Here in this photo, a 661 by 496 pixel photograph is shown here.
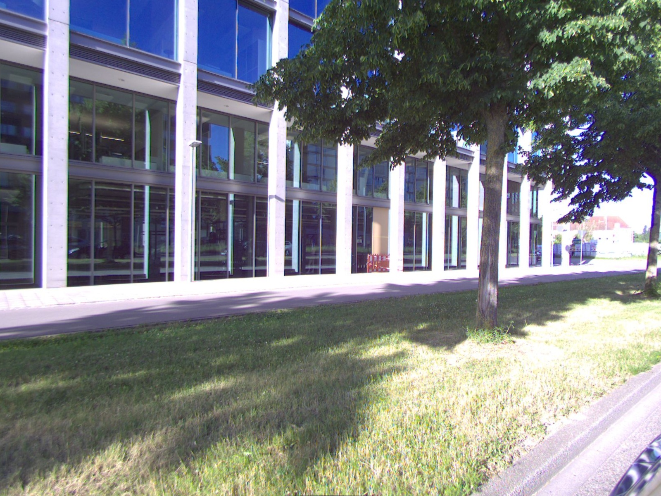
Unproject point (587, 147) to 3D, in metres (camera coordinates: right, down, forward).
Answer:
(8.75, -3.29, 13.95)

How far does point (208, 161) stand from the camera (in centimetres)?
3947

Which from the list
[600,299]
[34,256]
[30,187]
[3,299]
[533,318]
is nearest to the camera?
[533,318]

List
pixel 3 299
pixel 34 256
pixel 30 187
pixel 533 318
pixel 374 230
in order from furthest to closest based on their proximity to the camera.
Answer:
pixel 374 230 > pixel 34 256 > pixel 30 187 > pixel 3 299 > pixel 533 318

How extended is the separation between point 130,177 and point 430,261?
20.3 metres

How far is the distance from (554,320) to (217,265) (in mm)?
18361

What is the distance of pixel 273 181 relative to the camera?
16359 mm

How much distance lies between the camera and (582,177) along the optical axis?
44.5ft

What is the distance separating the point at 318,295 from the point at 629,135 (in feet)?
34.9

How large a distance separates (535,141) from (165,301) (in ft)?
47.4

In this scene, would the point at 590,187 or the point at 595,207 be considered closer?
the point at 590,187

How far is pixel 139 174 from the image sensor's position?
48.3ft

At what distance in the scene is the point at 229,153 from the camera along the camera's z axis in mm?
17038

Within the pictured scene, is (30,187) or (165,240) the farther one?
(165,240)

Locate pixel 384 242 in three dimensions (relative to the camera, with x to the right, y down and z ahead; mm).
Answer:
(3074, -292, 23402)

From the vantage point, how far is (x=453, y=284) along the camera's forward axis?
1558cm

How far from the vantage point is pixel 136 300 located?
982 centimetres

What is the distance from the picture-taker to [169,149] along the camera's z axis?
51.0ft

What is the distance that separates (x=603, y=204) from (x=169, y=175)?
50.5 ft

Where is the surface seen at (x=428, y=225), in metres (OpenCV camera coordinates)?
(6.85, -1.49, 28.74)

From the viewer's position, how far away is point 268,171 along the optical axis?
1649cm

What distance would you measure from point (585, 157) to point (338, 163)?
383 inches

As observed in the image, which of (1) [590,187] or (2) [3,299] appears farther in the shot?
(1) [590,187]
